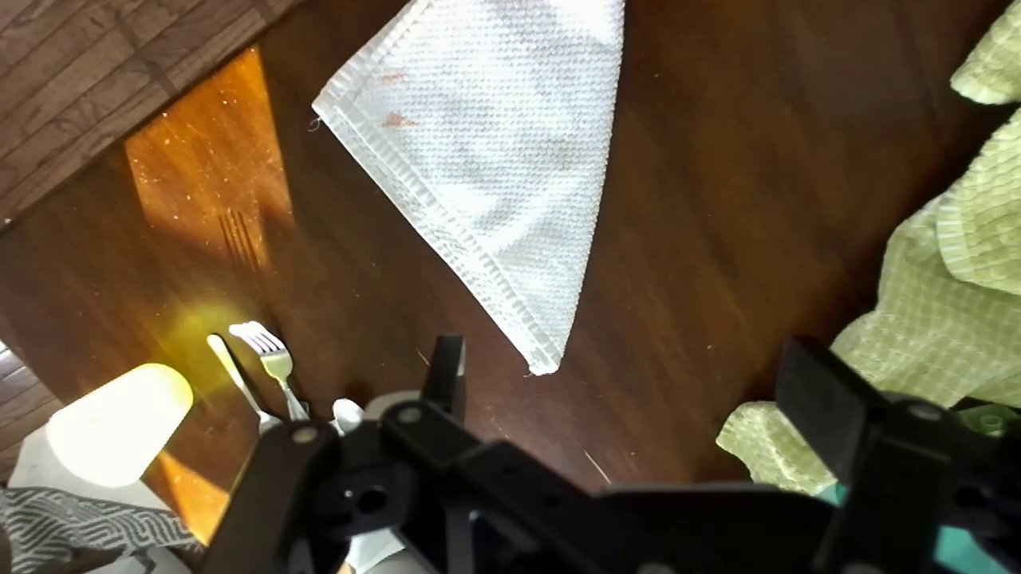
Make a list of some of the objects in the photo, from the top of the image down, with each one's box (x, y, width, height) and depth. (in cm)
- white cloth: [313, 0, 311, 374], 40.1 cm
- light green towel: [717, 0, 304, 494], 38.7 cm
- fork: [229, 321, 80, 100], 51.1 cm
- yellow cup: [46, 364, 148, 123], 46.4 cm
- black white patterned cloth: [0, 487, 203, 87], 181.8 cm

